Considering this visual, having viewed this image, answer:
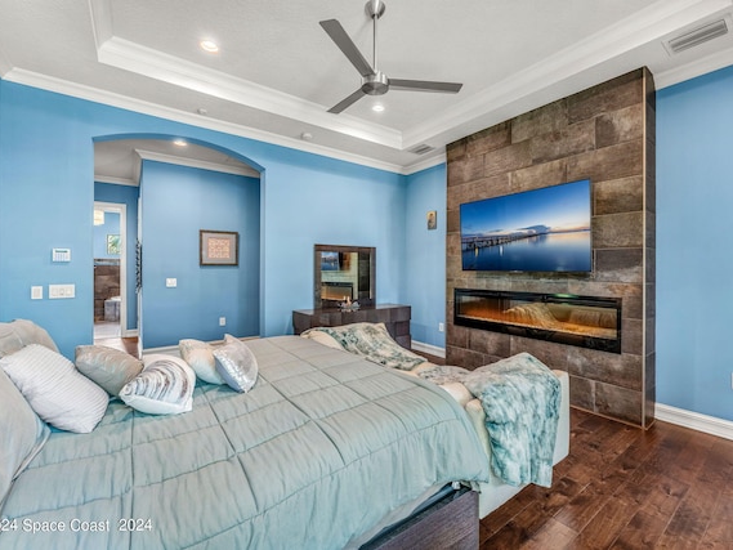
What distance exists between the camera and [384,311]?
181 inches

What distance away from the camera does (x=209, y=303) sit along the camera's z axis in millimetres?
5375

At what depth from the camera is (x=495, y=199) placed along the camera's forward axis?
12.2ft

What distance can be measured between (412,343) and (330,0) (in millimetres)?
4204

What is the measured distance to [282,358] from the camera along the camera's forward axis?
2.21 m

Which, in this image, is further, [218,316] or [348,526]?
[218,316]

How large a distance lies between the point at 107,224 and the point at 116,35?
26.3 feet

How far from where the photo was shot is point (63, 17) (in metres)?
2.30

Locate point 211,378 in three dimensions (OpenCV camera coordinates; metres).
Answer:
(-0.77, 0.52, 1.74)

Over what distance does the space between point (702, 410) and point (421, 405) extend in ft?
8.72

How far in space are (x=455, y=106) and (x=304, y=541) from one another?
3946 mm

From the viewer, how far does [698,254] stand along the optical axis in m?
2.54

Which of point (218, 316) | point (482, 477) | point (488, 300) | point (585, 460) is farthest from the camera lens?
point (218, 316)

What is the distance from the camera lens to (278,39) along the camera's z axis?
8.75 feet

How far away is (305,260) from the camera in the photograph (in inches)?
176

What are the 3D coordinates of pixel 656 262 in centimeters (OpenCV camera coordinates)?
(247, -11, 275)

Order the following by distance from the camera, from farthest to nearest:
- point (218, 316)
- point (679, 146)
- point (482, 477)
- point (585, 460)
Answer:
point (218, 316), point (679, 146), point (585, 460), point (482, 477)

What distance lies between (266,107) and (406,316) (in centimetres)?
312

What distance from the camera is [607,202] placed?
9.26 ft

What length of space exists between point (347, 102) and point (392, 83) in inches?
19.2

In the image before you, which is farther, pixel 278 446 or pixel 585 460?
pixel 585 460

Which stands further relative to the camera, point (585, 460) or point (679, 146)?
point (679, 146)

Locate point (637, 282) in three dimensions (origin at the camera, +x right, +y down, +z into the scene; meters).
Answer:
(2.21, 0.06, 2.65)
